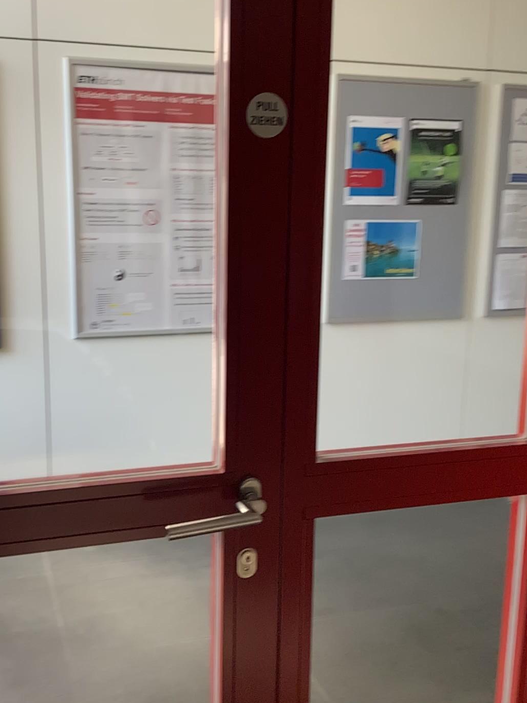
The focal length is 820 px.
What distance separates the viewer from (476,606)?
10.3ft

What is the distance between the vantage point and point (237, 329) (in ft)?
3.90

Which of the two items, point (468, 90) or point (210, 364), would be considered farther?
point (468, 90)

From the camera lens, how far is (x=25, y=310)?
3.68 meters

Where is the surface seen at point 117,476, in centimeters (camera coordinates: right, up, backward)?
(-21, -18, -118)

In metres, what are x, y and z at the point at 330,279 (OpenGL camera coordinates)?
(0.34, 0.37, -4.21)

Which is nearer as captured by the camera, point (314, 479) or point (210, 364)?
point (210, 364)

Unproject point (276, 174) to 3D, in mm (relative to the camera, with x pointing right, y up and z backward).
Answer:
(17, 248, -1166)

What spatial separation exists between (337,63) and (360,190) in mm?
615

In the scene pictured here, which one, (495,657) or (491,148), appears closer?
(495,657)

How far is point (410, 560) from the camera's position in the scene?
348 centimetres

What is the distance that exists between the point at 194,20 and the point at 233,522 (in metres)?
3.06

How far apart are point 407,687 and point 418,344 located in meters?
2.19

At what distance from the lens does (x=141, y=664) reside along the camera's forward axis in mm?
2663

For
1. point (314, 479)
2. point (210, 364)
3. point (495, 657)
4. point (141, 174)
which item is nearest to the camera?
point (210, 364)

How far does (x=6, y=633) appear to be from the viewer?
2823mm

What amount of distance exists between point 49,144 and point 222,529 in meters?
2.76

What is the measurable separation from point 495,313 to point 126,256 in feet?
6.79

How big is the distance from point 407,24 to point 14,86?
1.93 meters

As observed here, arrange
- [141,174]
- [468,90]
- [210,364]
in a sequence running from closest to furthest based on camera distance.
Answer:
[210,364]
[141,174]
[468,90]

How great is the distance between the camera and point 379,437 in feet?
14.6

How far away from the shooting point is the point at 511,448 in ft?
4.53

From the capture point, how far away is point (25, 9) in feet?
11.4
